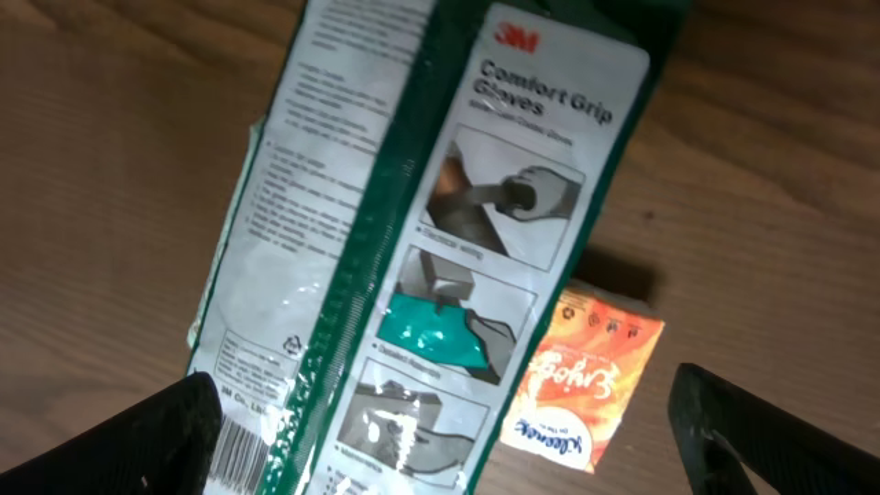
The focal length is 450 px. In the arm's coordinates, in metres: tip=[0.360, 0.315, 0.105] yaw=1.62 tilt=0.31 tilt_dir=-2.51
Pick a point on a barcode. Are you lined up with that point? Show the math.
Barcode: at (242, 448)
Where the gripper would land: (471, 306)
Gap right in the picture ≈ -0.096 m
Gap up in the picture ≈ -0.068 m
Picture right, in the arm's axes = (cos(yaw), sin(yaw)) = (cos(1.62), sin(1.62)) = (-0.049, 0.999)
Picture up, in the arm's axes = (-sin(yaw), cos(yaw)) = (-0.999, -0.049)
Move = gap right * picture right + gap up * picture up = -0.096 * (-0.049, 0.999) + (-0.068) * (-0.999, -0.049) = (0.073, -0.093) m
New position = tip + move = (0.360, 0.315) + (0.073, -0.093) = (0.433, 0.222) m
Distance to move = sqrt(0.073^2 + (-0.093)^2) = 0.118 m
Lined up (within 0.02 m)? 0.118 >= 0.02, so no
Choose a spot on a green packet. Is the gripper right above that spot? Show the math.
Green packet: at (437, 142)
Where the gripper would land: (471, 306)
Gap right in the picture ≈ -0.014 m
Gap up in the picture ≈ 0.060 m
Picture right, in the arm's axes = (cos(yaw), sin(yaw)) = (cos(1.62), sin(1.62)) = (-0.049, 0.999)
Picture up, in the arm's axes = (-sin(yaw), cos(yaw)) = (-0.999, -0.049)
Move = gap right * picture right + gap up * picture up = -0.014 * (-0.049, 0.999) + 0.060 * (-0.999, -0.049) = (-0.059, -0.017) m
New position = tip + move = (0.360, 0.315) + (-0.059, -0.017) = (0.301, 0.298) m
Distance to move = sqrt((-0.059)^2 + (-0.017)^2) = 0.061 m
Lined up (within 0.02 m)? 0.061 >= 0.02, so no
